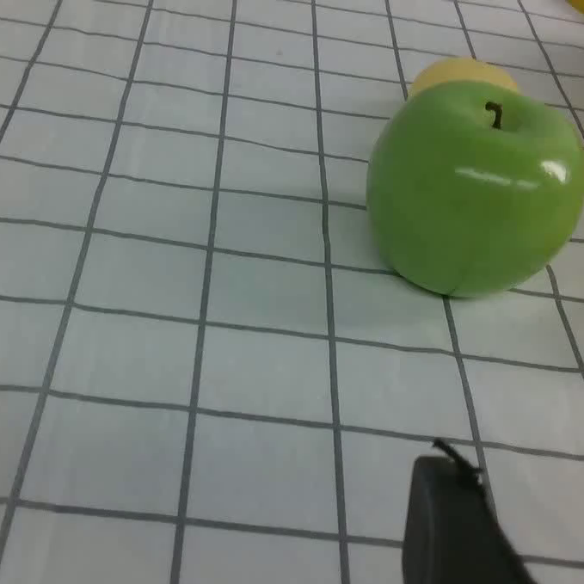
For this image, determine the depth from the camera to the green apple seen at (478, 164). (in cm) ~27cm.
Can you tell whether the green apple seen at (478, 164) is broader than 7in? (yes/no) No.
